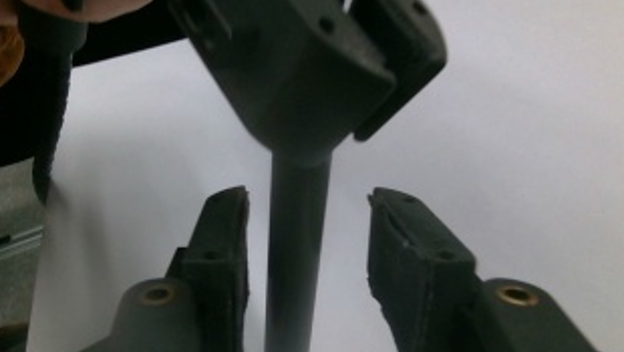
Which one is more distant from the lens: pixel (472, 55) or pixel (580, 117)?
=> Pixel (472, 55).
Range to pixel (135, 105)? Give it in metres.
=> 0.359 m.
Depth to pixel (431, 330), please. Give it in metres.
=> 0.078 m.
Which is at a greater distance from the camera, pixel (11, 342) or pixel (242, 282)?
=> Pixel (11, 342).
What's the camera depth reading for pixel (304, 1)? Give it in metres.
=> 0.062 m.
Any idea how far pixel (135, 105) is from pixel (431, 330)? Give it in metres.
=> 0.339 m.
